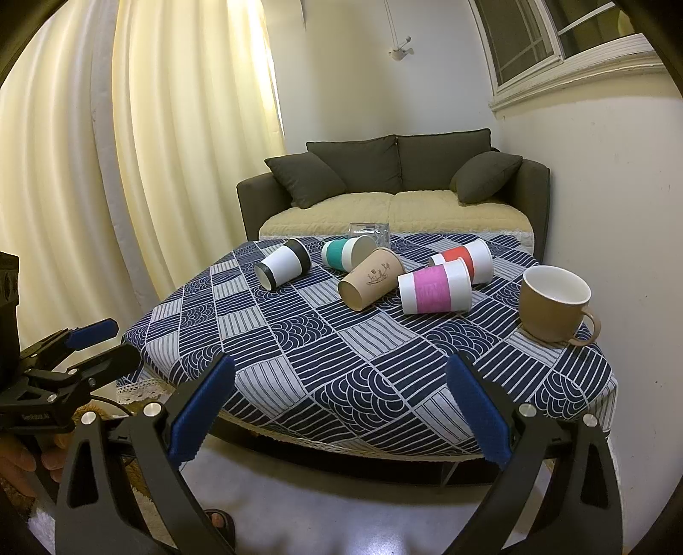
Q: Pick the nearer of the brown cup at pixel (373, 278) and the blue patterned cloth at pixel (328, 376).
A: It looks like the blue patterned cloth is nearer.
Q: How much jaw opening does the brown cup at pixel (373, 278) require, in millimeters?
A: Close to 57 mm.
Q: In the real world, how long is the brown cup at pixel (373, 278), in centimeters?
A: 10.5 cm.
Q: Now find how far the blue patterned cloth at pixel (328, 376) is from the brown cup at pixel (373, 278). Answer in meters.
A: I'd say 0.156 m.
